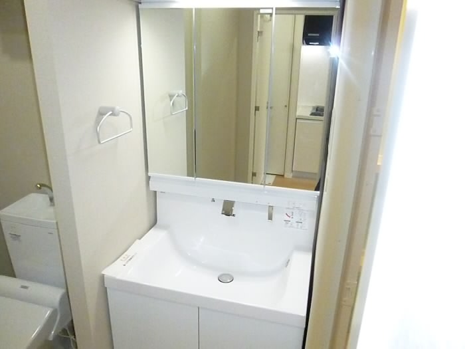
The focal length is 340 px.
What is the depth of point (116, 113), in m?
1.139
